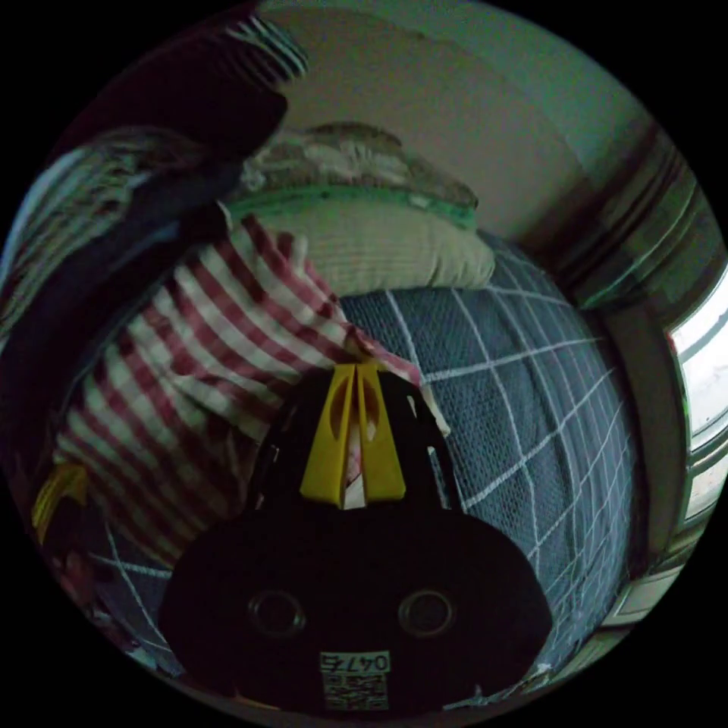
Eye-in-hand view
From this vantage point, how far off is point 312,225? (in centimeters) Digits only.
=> 23.1
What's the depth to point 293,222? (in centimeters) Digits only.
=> 22.3
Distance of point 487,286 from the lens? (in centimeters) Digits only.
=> 47.0
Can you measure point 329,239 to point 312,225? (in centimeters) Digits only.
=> 2.9
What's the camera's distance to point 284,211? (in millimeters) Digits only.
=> 224
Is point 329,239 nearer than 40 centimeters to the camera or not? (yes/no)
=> yes
